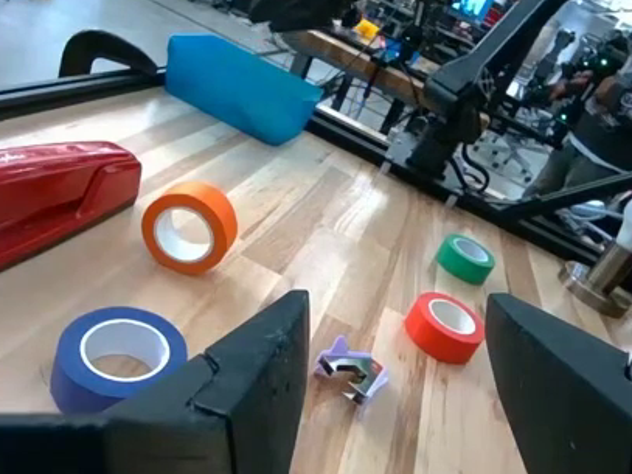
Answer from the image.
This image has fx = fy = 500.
### If a scanner bar swept this photo starting at its right side, which would it pass over later, the orange roll @ (190, 257) or the green tape roll @ (466, 260)?
the orange roll

### If a cord tied at the lens exactly reached the orange roll @ (190, 257), would it be too short for the green tape roll @ (466, 260)?
yes

### Would a depth camera at this viewpoint give the green tape roll @ (466, 260) a lesser depth reading than the orange roll @ (190, 257)?
no

### To crop the orange roll @ (190, 257) out of this picture while leaving the green tape roll @ (466, 260) in, which edge, right or left, should the crop come from?
left

